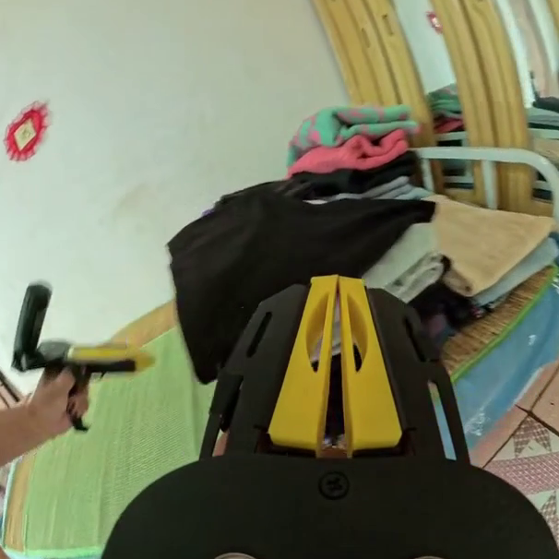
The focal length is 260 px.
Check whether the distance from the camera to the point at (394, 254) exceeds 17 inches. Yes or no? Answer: No.
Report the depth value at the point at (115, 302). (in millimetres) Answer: 1012
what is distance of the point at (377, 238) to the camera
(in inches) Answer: 9.7
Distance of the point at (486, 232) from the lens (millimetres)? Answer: 390
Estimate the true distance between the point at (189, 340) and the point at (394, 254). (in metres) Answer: 0.216
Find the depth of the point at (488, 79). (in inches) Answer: 16.8
